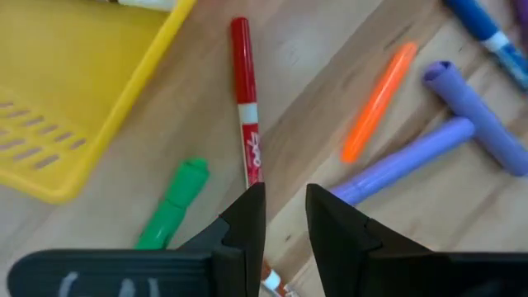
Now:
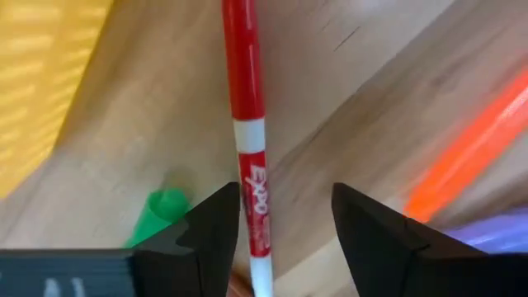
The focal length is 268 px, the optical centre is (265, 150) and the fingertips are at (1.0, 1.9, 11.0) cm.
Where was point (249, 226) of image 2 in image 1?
[249, 175]
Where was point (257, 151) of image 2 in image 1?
[254, 123]
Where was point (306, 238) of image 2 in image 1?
[285, 189]
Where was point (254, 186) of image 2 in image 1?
[252, 146]
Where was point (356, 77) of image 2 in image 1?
[301, 84]
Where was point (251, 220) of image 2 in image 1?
[250, 171]
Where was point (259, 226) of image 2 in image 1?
[256, 175]
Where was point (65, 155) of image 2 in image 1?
[115, 143]
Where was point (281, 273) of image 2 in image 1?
[270, 220]
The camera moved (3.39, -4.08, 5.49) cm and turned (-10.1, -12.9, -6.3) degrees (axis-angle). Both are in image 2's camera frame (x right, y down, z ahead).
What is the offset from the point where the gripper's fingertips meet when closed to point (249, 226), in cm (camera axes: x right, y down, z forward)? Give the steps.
Same point in image 1: (249, 175)
Lens distortion: small
With the camera's turn undone = (249, 175) rotated by (10.1, 12.9, 6.3) degrees = (310, 129)
Parallax in y = 129 − 226 = -97 px
Pixels from centre = 129 − 150 = -21 px
Depth = (focal length × move down − pixels from centre × move ahead) ÷ parallax = (268 × (-4.08) − (-21) × 5.49) ÷ (-97) = (-1093.44 − (-115.29)) ÷ (-97) = -978.15 ÷ (-97) = 10.1 cm
Right of the camera = (x − centre x) × depth ÷ focal length = (249 − 265) × 10.1 ÷ 268 = -0.6 cm
Down from the camera = (y − centre y) × depth ÷ focal length = (226 − 150) × 10.1 ÷ 268 = 2.9 cm
Offset = (right, down, depth) − fingertips = (-0.6, 2.9, 10.1) − (1.0, 1.9, 11.0) = (-1.6, 1.0, -0.9) cm
Would the fingertips close on that exact spot? yes
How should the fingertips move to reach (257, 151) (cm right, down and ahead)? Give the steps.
Same point in image 1: (254, 123)
Lens distortion: small
With the camera's turn undone = (254, 123) rotated by (10.1, 12.9, 6.3) degrees = (322, 75)
Parallax in y = 75 − 151 = -76 px
Pixels from centre = 75 − 150 = -75 px
Depth = (focal length × move down − pixels from centre × move ahead) ÷ parallax = (268 × (-4.08) − (-75) × 5.49) ÷ (-76) = (-1093.44 − (-411.75)) ÷ (-76) = -681.69 ÷ (-76) = 9.0 cm
Right of the camera = (x − centre x) × depth ÷ focal length = (257 − 265) × 9.0 ÷ 268 = -0.3 cm
Down from the camera = (y − centre y) × depth ÷ focal length = (151 − 150) × 9.0 ÷ 268 = 0.0 cm
Offset = (right, down, depth) − fingertips = (-0.3, 0.0, 9.0) − (1.0, 1.9, 11.0) = (-1.3, -1.9, -2.0) cm
Would the fingertips close on that exact spot? no
